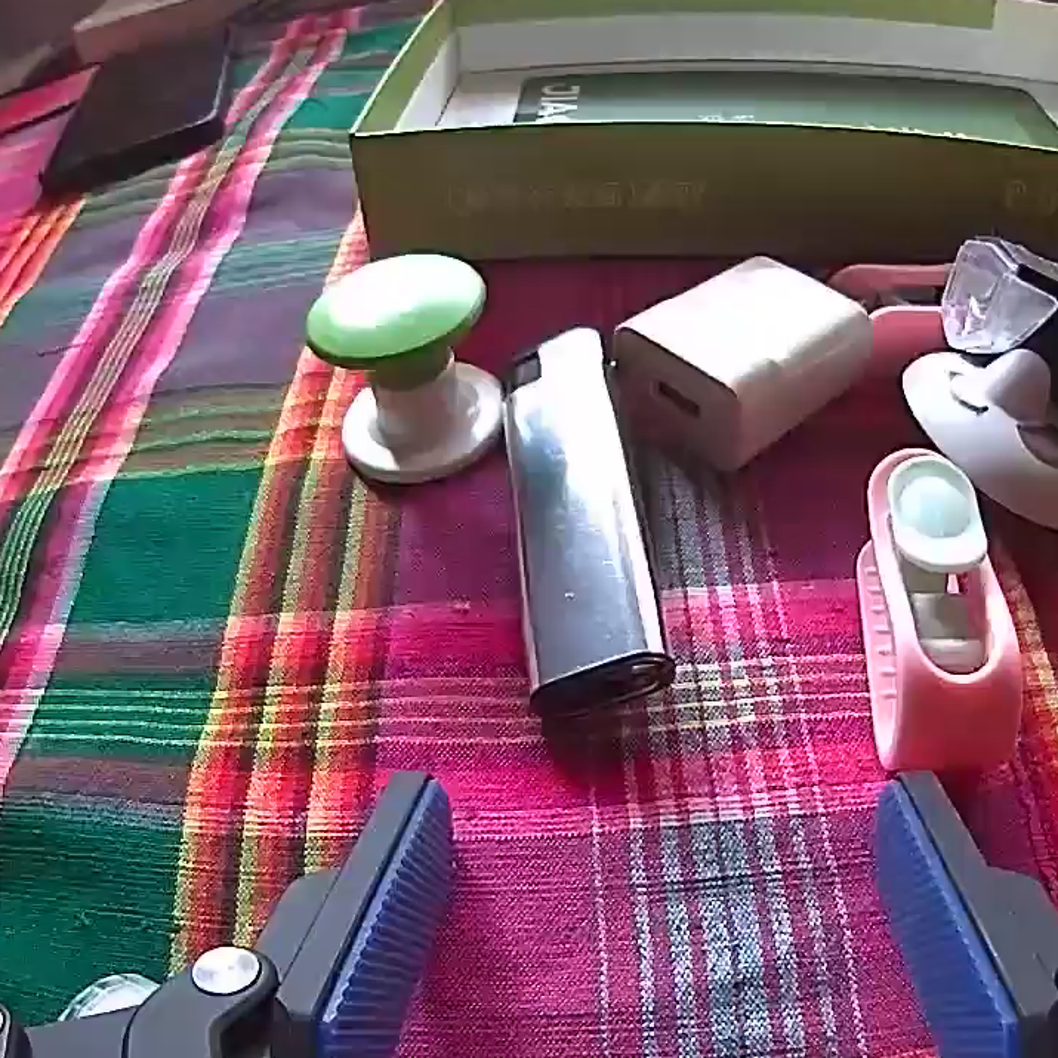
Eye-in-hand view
**Question:** Which border of the image, right or left, is farther from the plaid cloth seen at (22, 638)?
**Answer:** right

**Question:** Quick one: tapping the silver lighter to move it farther from the pink clip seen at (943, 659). right or left side, as seen in the image?
**Answer:** right

**Question:** If the pink clip tows the white charger cube seen at (737, 357) behind it, which way is the pair heading in the image, left or right?
**Answer:** right

**Question:** After spinning the image half a turn, is the box seen at (975, 96) on the left-hand side?
**Answer:** yes

